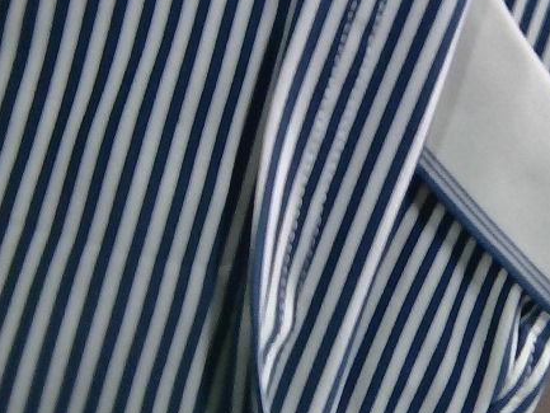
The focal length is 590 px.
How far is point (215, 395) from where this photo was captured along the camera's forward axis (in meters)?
0.146

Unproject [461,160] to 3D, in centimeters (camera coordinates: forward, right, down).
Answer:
(14.3, 4.6, -1.1)

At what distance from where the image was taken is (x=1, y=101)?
0.135 meters

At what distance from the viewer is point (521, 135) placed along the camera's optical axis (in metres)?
0.142

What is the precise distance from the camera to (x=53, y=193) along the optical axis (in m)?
0.137

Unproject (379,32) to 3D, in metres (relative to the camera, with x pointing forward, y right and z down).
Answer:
(0.135, 0.024, -0.041)

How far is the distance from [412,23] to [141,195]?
0.075m

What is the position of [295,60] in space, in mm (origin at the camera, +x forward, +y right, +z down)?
(134, 5, -34)

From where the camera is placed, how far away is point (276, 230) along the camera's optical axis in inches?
5.36

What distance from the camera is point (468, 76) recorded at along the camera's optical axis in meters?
0.141

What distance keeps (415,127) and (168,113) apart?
0.058 meters

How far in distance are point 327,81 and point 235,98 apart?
0.072ft

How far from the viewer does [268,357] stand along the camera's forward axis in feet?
0.456

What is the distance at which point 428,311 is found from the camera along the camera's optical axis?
5.89 inches

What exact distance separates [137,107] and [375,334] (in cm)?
8.1

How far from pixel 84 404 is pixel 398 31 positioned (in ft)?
0.373

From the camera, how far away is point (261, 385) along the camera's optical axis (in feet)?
0.453
